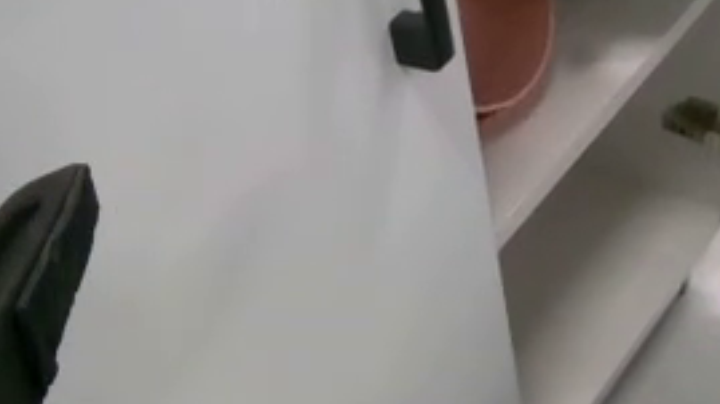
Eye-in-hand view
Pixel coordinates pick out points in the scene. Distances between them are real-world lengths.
- pixel (357, 300) → pixel (525, 351) length: 17.0 inches.
- closest between pixel (54, 89) and pixel (483, 105): Pixel (54, 89).
- distance from camera to pixel (357, 300): 13.6 inches.
- pixel (84, 92) z-depth: 8.9 inches.
- pixel (483, 105) / pixel (384, 62) distance: 8.9 inches.
- pixel (525, 351) depth: 29.3 inches.
